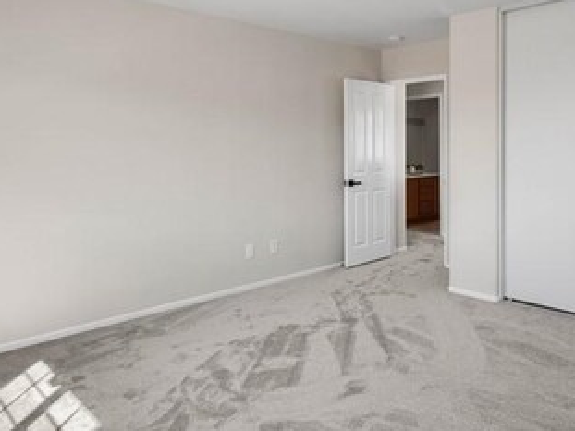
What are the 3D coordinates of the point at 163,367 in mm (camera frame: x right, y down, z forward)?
(-698, 860, 3223)

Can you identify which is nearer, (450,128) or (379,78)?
(450,128)

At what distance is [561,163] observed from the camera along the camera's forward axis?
12.2 ft

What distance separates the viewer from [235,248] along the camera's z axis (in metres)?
4.73

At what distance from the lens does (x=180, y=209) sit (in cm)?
435

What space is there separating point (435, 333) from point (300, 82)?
9.05ft

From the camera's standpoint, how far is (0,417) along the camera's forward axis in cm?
278

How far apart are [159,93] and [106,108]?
444mm

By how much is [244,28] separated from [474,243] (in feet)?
9.22

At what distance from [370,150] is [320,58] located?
1.17 metres

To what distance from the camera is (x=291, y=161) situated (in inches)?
199

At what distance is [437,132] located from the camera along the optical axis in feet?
30.8

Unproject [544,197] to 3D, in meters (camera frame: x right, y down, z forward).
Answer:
(2.05, -0.15, 3.85)

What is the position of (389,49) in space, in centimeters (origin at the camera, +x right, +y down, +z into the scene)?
(120, -196, 568)

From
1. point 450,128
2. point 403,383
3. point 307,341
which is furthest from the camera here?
point 450,128

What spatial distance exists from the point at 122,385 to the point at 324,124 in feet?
10.5

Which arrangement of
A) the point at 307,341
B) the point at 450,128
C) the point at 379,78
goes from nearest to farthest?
the point at 307,341 → the point at 450,128 → the point at 379,78

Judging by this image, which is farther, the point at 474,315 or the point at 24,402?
the point at 474,315

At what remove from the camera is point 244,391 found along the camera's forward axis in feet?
9.41

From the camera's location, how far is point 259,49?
4.68 meters

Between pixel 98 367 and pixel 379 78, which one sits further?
pixel 379 78

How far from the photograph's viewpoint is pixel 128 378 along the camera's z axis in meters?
3.10

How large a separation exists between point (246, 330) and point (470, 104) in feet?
8.43
